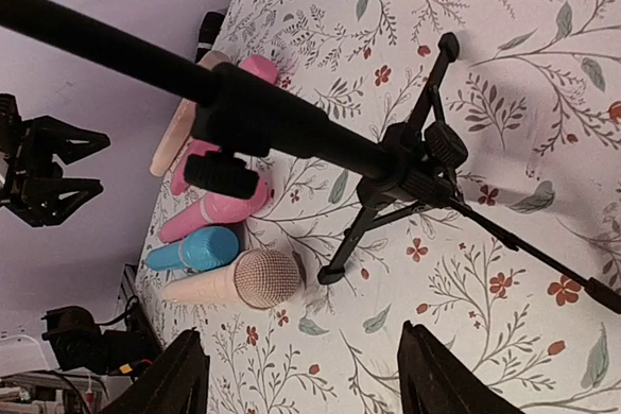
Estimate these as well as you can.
| Image vertical correction to aim the fingers at the stand at pixel (x=247, y=116) | up |
| lateral correction for the beige microphone at pixel (x=261, y=279) | 0.026 m left |
| the stand at pixel (x=247, y=116) sideways distance from gripper | 0.015 m left |
| required lateral move for the pink-headed mic at pixel (x=217, y=208) | left |
| fingertip advance needed to reach the stand at pixel (x=247, y=116) | 0.033 m |
